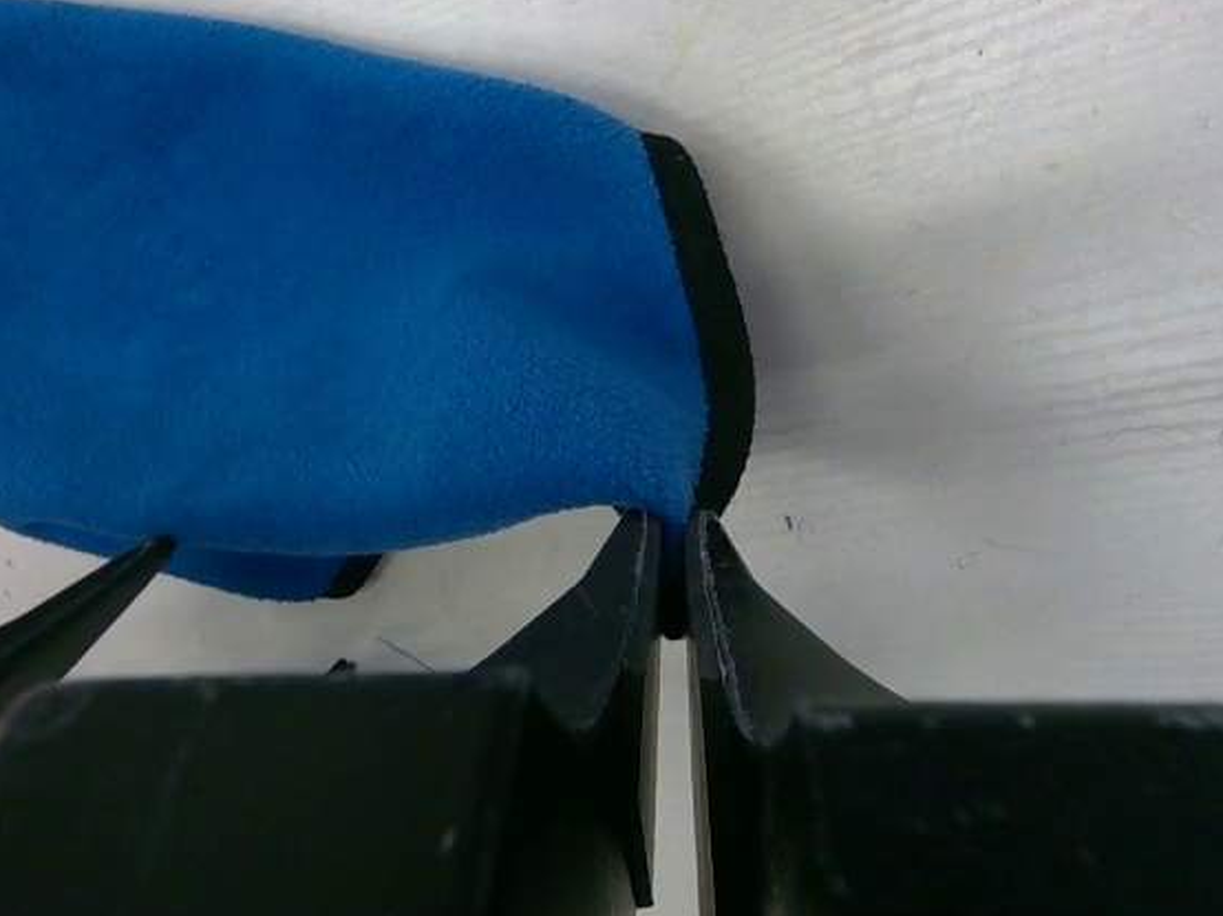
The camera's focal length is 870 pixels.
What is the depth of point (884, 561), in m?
0.213
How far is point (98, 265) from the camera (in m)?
0.253
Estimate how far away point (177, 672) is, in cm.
31.3
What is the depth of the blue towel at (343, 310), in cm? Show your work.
Physical span ≈ 15.6 cm
Endpoints: (312, 597), (372, 53)
Span in pixels = √((372 − 312)² + (597 − 53)²) = 547 px
Distance from the camera = focal length × physical span ÷ span in pixels = 870 × 15.6 ÷ 547 = 24.8 cm
